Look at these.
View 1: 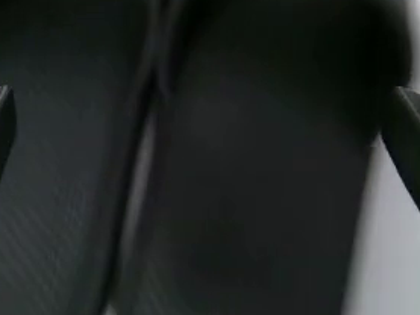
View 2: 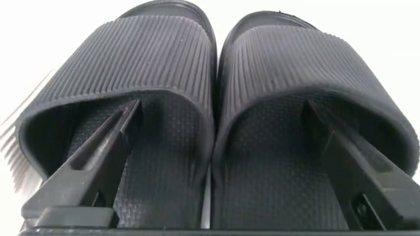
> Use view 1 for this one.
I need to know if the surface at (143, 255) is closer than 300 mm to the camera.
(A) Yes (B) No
(A)
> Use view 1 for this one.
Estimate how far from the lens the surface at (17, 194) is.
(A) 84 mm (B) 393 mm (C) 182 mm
(C)
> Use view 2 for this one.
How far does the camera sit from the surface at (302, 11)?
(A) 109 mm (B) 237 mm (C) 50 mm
(B)
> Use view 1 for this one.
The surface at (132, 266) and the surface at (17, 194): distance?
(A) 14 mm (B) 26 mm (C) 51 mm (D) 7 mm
(C)
